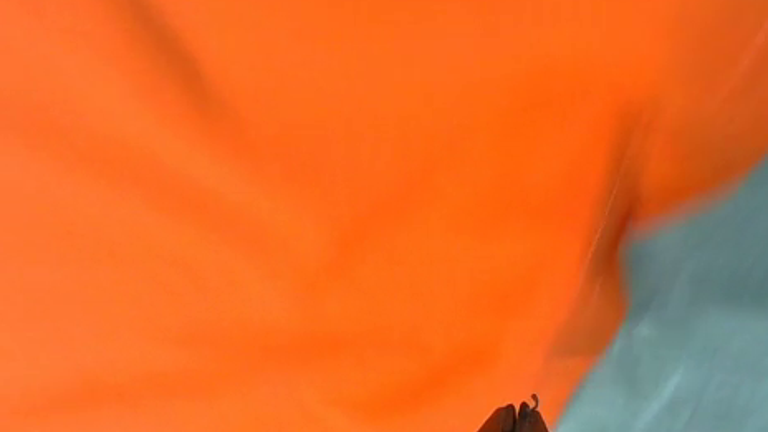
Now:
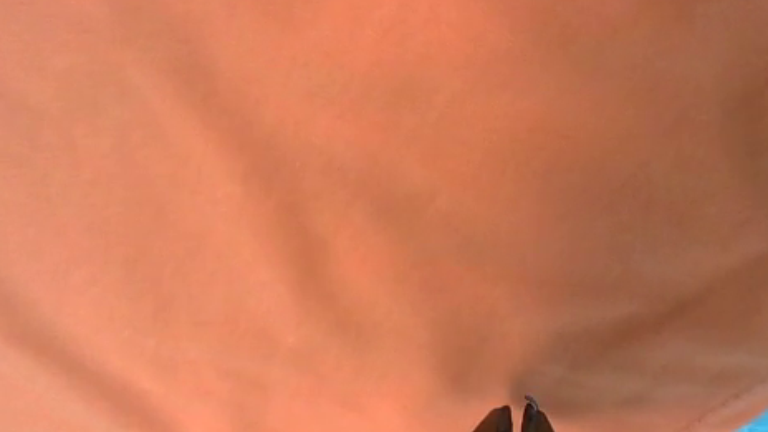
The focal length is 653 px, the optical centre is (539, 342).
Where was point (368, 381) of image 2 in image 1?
out of view
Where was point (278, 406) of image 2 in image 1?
out of view
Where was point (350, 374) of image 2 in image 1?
out of view
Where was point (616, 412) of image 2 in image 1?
out of view
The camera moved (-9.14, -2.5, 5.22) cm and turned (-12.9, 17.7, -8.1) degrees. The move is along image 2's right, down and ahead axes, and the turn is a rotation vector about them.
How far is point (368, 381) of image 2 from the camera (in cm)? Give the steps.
In image 1: out of view, so can't triangulate
Estimated depth ≈ 15.3 cm
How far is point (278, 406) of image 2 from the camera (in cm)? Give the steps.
In image 1: out of view, so can't triangulate
Estimated depth ≈ 16.2 cm
